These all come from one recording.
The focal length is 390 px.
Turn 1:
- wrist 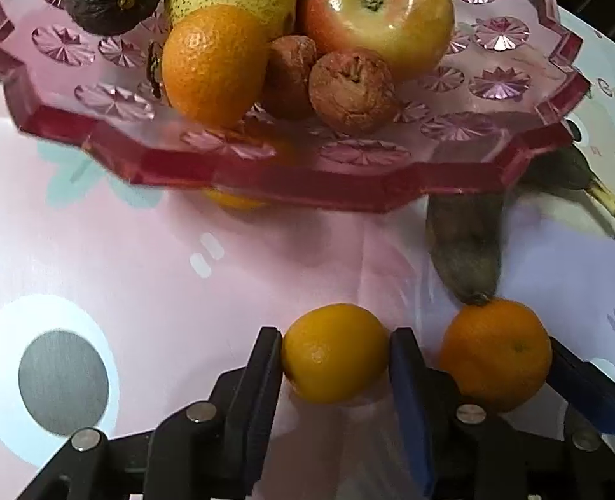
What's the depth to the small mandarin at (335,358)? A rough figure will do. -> 11 centimetres
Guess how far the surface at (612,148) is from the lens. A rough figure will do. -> 22 centimetres
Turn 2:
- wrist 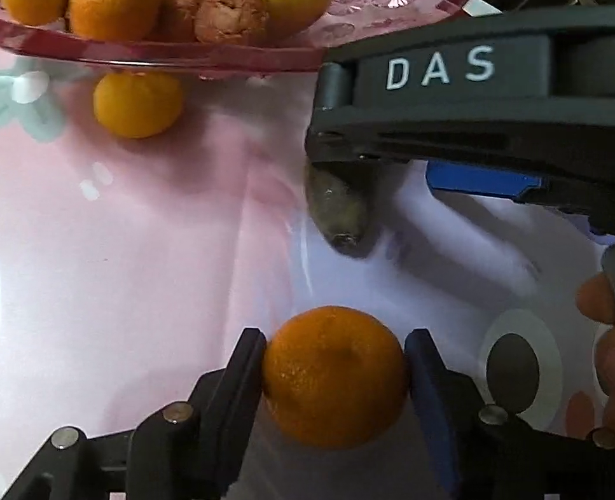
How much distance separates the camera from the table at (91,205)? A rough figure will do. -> 13 centimetres
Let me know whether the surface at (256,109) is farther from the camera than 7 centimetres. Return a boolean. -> True
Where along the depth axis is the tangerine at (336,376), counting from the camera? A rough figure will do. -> 10 centimetres
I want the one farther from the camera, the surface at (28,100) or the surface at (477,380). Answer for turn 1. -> The surface at (477,380)
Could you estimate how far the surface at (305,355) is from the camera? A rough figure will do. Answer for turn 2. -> 10 centimetres
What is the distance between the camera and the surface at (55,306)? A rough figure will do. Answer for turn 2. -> 12 centimetres
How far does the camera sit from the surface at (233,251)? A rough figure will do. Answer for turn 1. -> 15 centimetres
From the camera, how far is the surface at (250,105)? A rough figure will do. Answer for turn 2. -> 17 centimetres
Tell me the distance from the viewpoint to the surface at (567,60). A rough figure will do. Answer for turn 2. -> 4 centimetres
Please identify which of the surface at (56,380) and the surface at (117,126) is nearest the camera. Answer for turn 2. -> The surface at (56,380)
